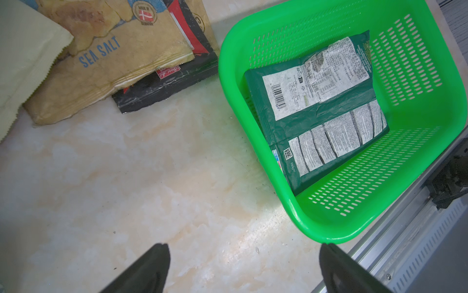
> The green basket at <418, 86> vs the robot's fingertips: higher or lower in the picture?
higher
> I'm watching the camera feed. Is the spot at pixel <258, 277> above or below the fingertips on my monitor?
below
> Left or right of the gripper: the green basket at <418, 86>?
right
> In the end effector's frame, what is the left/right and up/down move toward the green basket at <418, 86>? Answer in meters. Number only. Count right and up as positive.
[0.324, 0.059]
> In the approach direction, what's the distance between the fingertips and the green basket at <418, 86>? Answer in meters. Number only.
0.255
